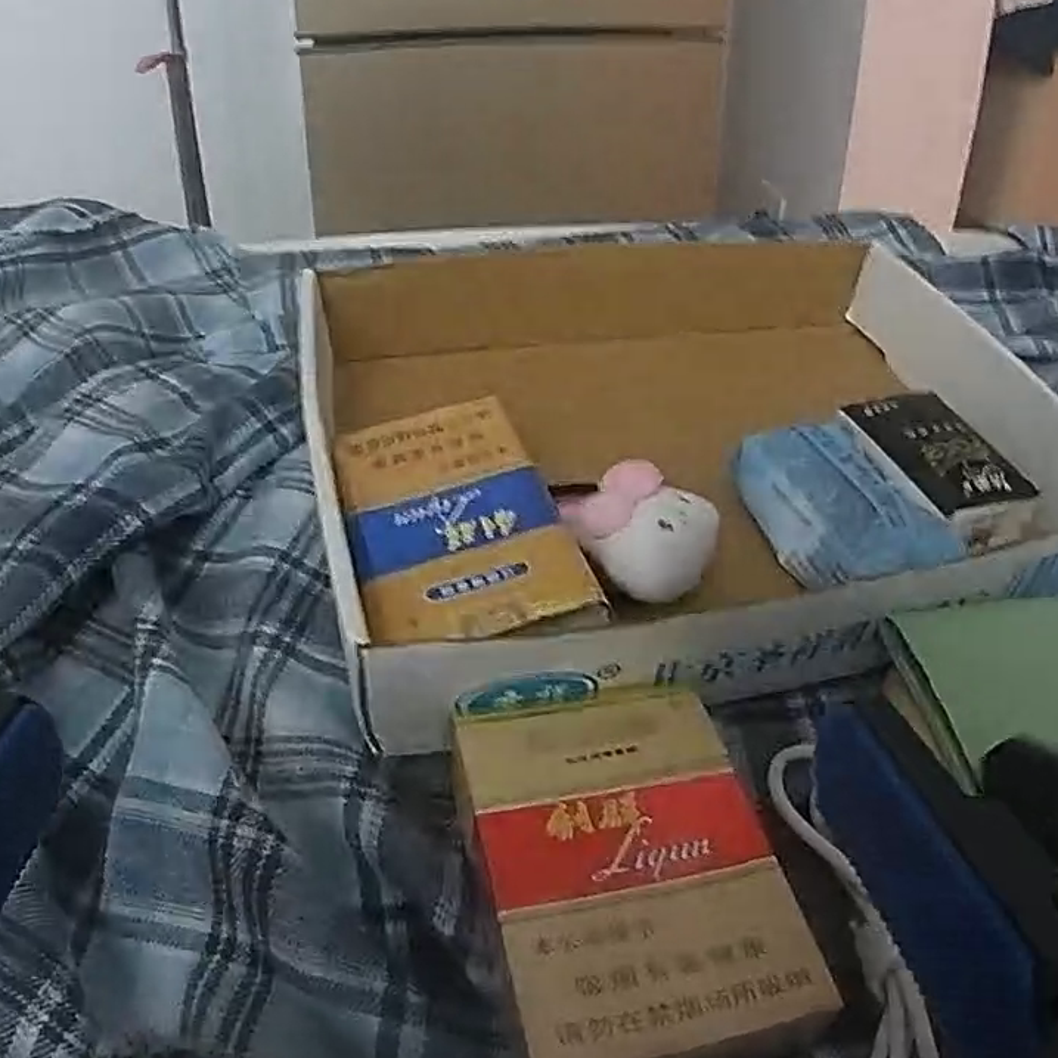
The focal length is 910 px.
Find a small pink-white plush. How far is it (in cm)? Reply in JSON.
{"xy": [649, 536], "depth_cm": 22.8}
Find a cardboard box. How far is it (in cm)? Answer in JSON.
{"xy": [666, 350], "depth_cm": 35.1}
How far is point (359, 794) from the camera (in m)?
0.188
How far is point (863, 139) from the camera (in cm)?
118.7
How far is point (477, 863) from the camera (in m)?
0.165
